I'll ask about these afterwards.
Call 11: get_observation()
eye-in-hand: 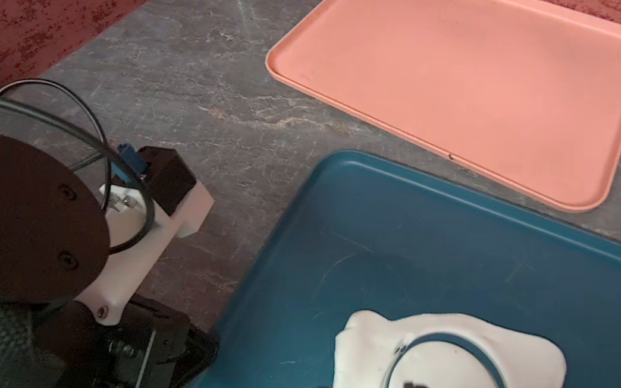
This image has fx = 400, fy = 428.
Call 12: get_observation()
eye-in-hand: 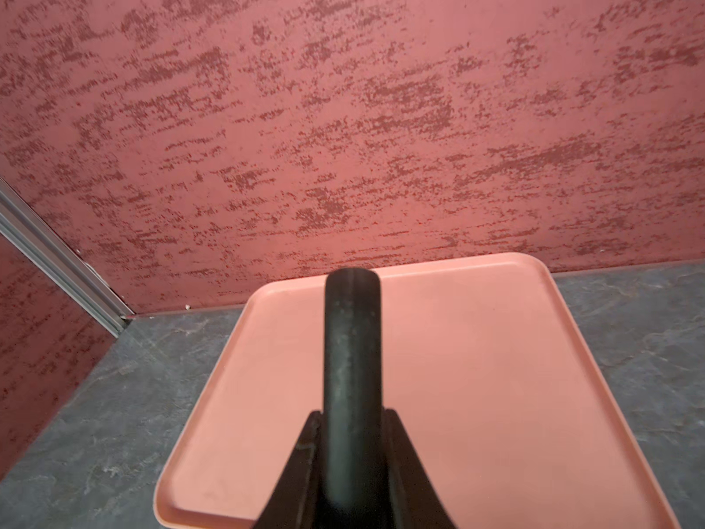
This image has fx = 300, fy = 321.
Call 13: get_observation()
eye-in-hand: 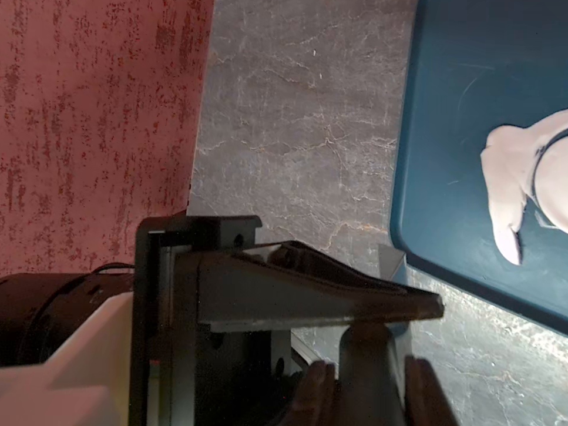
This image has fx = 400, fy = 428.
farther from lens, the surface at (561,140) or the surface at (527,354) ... the surface at (527,354)
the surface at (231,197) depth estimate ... 633 mm
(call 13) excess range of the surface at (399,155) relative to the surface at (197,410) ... 244 mm
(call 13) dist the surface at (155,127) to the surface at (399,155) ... 480 mm
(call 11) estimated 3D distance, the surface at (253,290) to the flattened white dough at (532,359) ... 214 mm
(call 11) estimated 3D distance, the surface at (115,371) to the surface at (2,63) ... 518 mm
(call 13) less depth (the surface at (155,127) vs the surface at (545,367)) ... the surface at (545,367)
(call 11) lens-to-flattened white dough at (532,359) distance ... 262 mm
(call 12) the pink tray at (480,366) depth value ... 278 mm
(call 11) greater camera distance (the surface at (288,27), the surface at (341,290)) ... the surface at (288,27)
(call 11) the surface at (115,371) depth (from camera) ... 213 mm
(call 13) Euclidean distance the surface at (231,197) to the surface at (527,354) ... 445 mm
